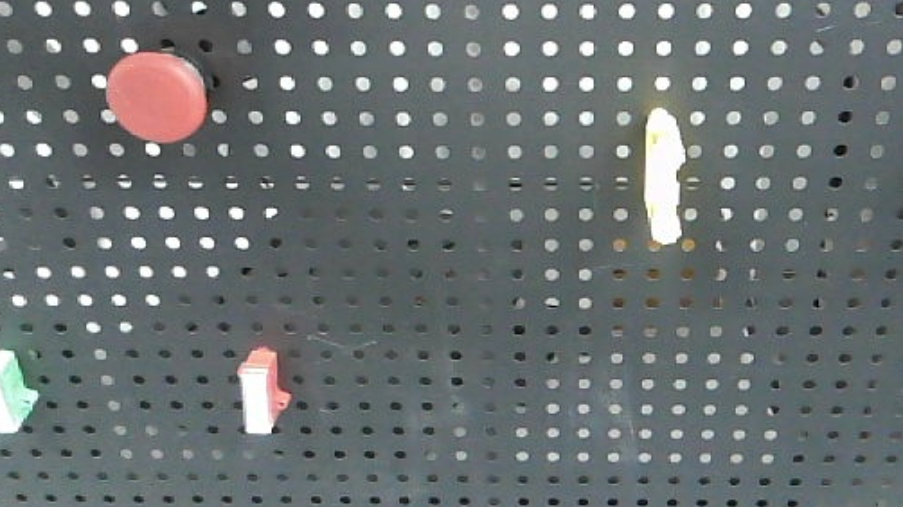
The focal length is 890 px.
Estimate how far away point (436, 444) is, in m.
0.459
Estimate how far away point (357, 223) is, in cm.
40.4
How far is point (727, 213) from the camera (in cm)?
39.9
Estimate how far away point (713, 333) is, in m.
0.426
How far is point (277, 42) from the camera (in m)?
0.367
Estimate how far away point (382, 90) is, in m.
0.374
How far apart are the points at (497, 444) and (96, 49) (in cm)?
26.5
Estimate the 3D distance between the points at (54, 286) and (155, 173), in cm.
8.3
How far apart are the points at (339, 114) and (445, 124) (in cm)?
4.5
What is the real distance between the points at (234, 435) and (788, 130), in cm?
31.9
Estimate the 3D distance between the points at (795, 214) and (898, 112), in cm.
6.2
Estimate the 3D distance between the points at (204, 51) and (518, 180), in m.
0.143
